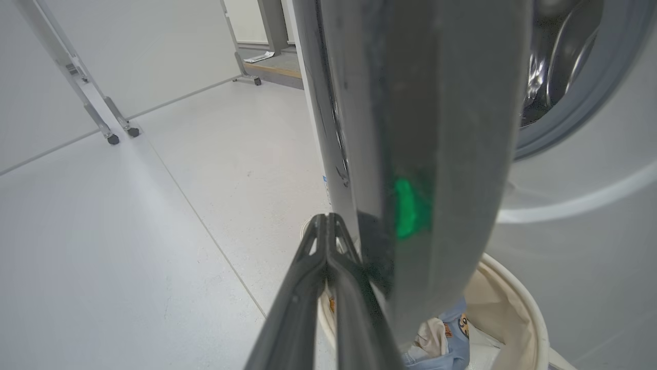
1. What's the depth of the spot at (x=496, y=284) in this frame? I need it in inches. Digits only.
13.7
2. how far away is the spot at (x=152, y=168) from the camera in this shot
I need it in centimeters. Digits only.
118.0
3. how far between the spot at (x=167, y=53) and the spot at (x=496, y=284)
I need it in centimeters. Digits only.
215.8
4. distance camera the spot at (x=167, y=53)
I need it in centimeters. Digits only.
170.0
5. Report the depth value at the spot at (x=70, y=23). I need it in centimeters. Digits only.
133.8
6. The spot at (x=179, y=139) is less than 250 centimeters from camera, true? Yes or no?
Yes
